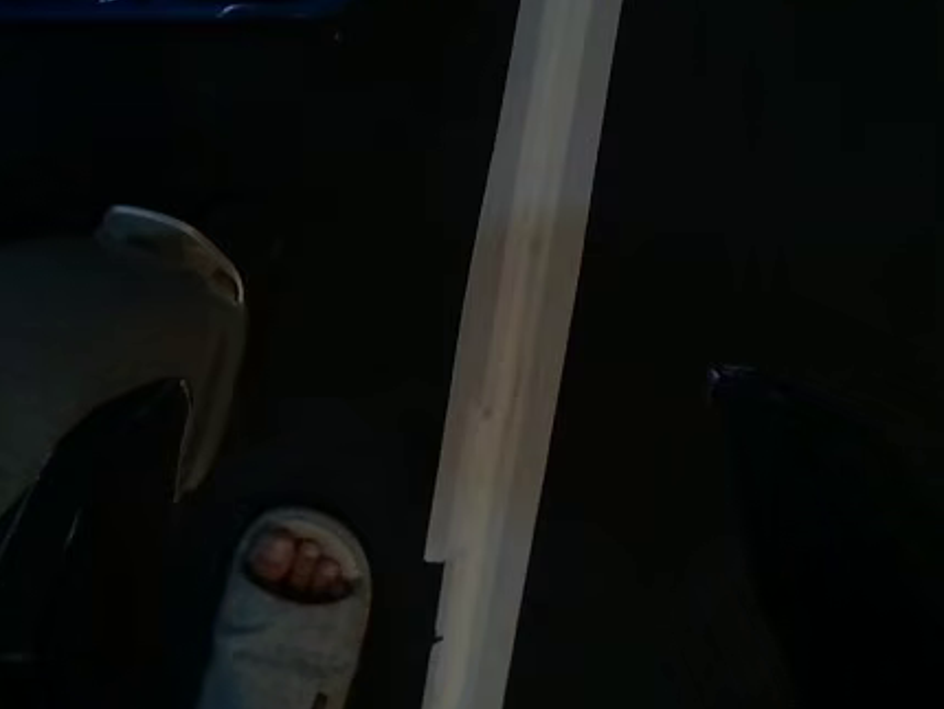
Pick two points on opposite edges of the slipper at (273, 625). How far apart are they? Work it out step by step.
Physical size ~ 9.7 cm
Endpoints: (220, 612), (358, 648)
Size in pixels = sqrt((358 - 220)**2 + (648 - 612)**2) = 143 px
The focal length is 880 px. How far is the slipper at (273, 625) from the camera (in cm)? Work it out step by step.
Distance = focal length * physical size / size in pixels = 880 * 9.7 / 143 = 59.7 cm
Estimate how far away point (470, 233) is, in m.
0.58
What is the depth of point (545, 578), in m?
0.61
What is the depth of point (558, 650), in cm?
61.4
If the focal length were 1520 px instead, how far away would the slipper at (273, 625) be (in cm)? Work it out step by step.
Distance = focal length * physical size / size in pixels = 1520 * 9.7 / 143 = 103.1 cm
